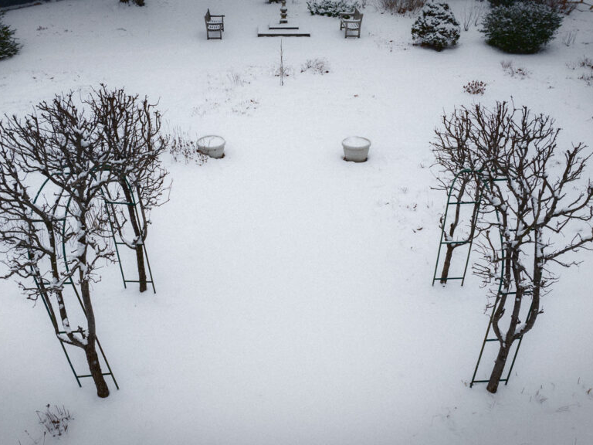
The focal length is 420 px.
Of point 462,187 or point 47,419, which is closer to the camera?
point 47,419

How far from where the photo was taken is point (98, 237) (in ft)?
25.8

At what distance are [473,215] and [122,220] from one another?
6.38 m

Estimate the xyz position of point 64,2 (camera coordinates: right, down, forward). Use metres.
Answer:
(-11.44, -10.82, 20.12)

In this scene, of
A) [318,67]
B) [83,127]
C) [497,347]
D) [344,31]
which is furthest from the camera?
[344,31]

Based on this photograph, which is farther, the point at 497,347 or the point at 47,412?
the point at 497,347

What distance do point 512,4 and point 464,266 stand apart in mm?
15352

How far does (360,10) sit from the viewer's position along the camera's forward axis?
64.8 feet

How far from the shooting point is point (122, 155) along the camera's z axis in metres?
5.21

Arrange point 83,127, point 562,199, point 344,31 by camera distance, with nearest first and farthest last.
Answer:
1. point 83,127
2. point 562,199
3. point 344,31

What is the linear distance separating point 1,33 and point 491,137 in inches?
686

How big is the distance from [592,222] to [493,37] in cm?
983

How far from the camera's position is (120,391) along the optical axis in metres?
5.22

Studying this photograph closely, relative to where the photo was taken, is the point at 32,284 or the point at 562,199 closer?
the point at 32,284

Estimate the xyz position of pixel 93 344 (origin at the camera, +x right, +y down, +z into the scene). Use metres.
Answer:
(-2.38, 1.42, 4.80)

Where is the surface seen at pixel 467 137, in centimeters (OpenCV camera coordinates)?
(214, -108, 541)

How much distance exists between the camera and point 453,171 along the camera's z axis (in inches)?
239

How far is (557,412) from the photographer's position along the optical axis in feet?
16.9

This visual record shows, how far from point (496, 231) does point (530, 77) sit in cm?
767

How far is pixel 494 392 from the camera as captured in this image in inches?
211

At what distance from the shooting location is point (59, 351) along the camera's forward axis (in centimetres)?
572

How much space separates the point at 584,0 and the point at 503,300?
2200 cm

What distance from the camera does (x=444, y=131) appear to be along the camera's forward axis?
11.0m
